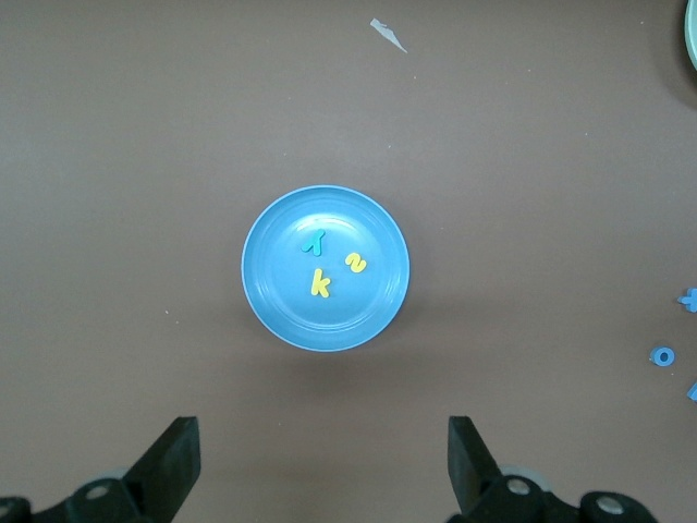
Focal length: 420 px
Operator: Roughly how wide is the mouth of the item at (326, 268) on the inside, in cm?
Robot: 18.6
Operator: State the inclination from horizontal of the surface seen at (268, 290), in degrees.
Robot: 25
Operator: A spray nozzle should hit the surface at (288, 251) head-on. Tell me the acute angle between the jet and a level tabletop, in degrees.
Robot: 87
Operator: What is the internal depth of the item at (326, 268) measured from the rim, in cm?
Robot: 1.8
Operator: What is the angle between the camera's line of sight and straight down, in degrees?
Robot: 6
